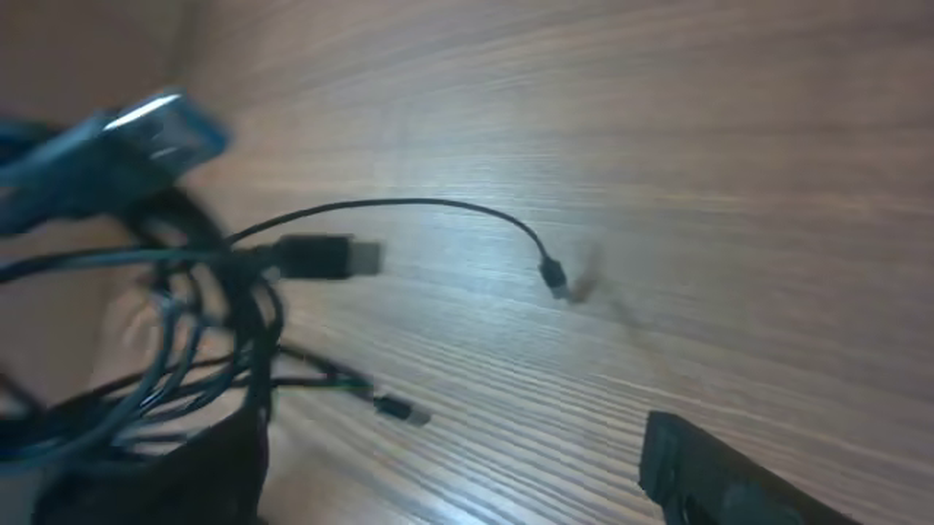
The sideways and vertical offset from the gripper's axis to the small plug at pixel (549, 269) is 6.4 cm to the right and 8.1 cm down.
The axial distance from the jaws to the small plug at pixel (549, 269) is 24.9 cm.
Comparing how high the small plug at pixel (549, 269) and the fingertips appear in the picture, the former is higher.
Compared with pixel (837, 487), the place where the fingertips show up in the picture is higher.
